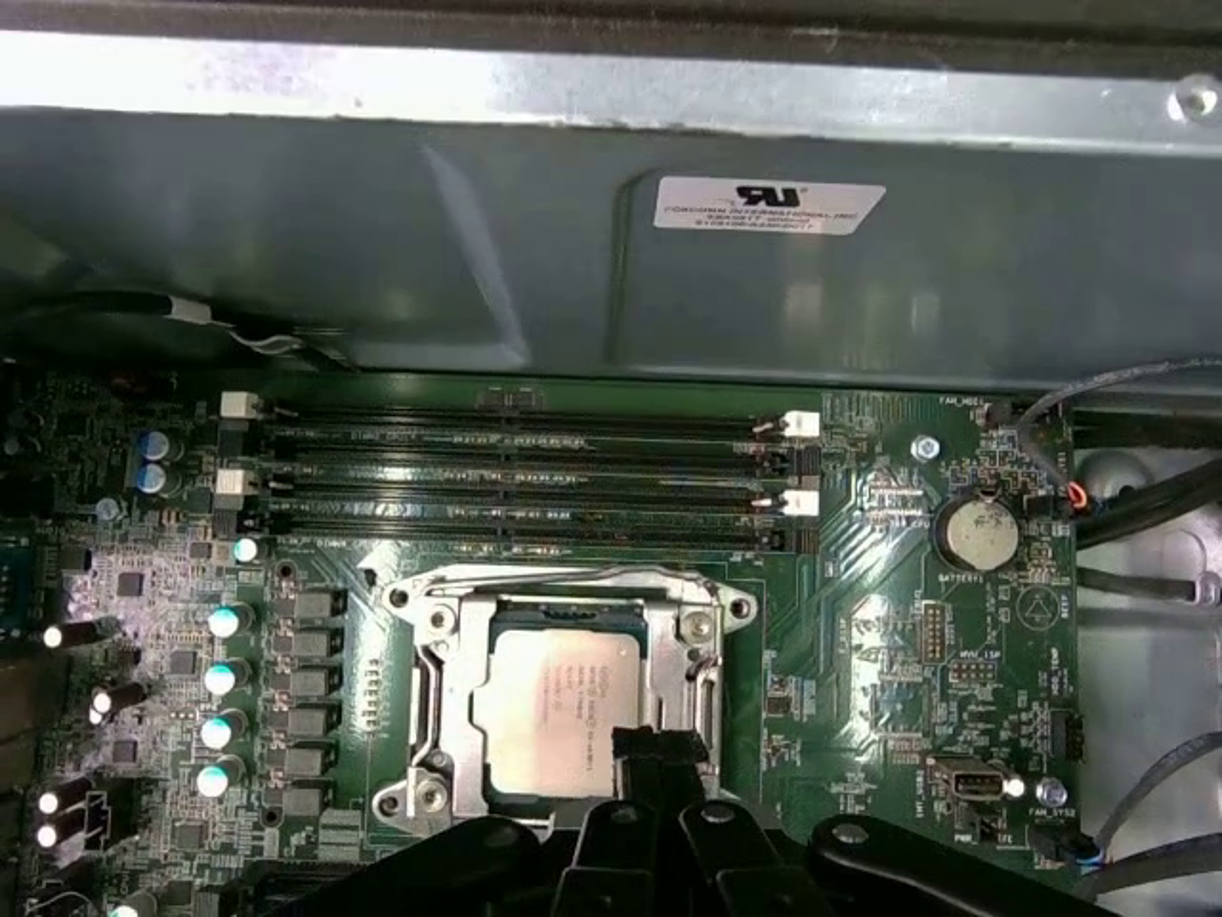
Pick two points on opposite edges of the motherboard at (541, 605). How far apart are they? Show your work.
True size ≈ 12.1 cm
Edges: (541, 381), (541, 826)
Size in the image = 826 - 381 = 445 px
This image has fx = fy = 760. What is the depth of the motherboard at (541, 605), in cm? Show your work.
Distance = focal length × true size / size in the image = 760 × 12.1 / 445 = 20.7 cm
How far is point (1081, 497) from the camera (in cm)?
19.3
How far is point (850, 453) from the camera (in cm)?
21.4
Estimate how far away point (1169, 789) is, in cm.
22.2
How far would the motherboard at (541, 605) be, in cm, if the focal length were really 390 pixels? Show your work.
Distance = focal length × true size / size in the image = 390 × 12.1 / 445 = 10.6 cm
